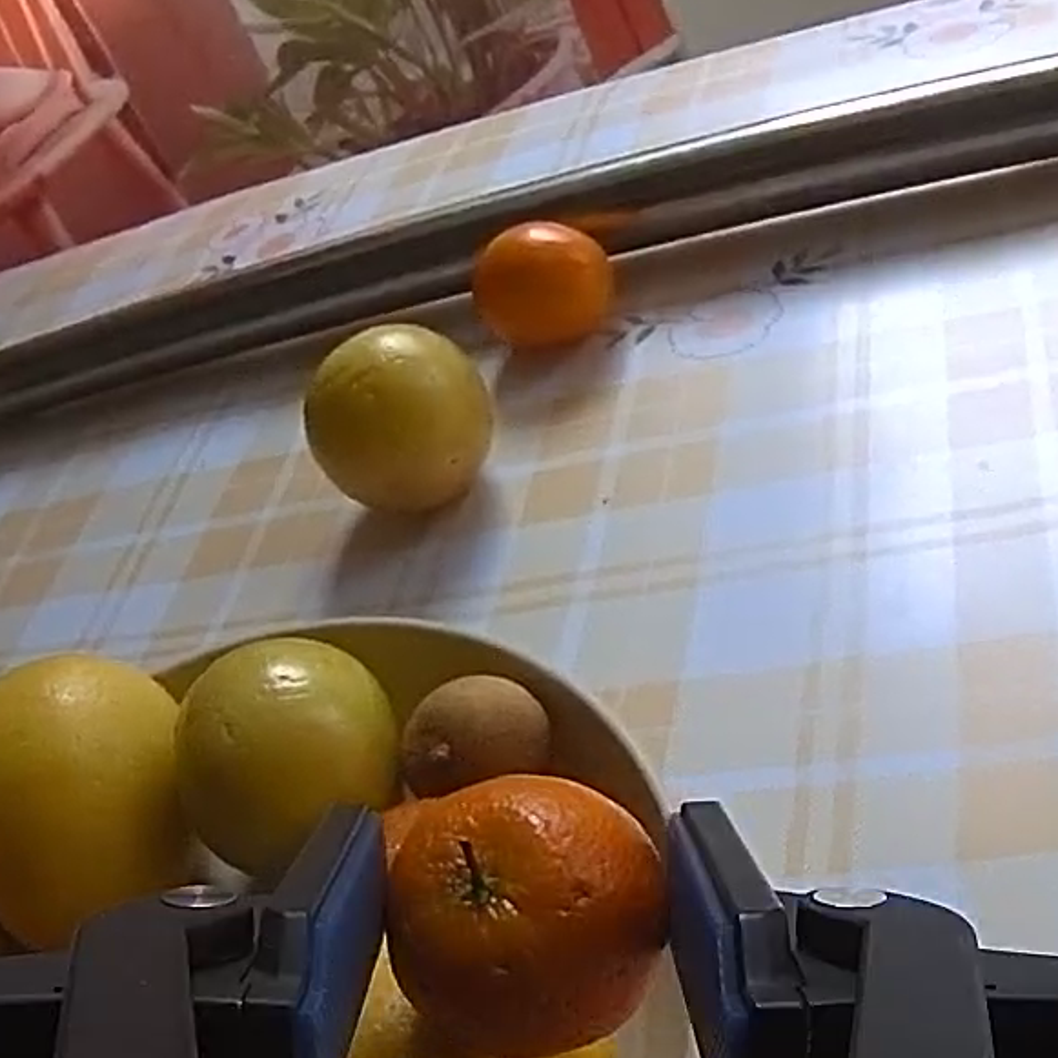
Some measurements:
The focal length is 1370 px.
Which of the yellow fruit near (57, 794) or the tangerine near (543, 286) has the larger y coordinate if y increases upward in the image?
The tangerine.
Is it wrong to say the yellow fruit near (57, 794) isn't to the right of the tangerine near (543, 286)?
No.
If the yellow fruit near (57, 794) were pushed a little toward the right edge of the frame, would it get farther from the centre?
No.
Reading the picture as a north-up map, is the tangerine near (543, 286) further north than the yellow fruit near (57, 794)?
Yes.
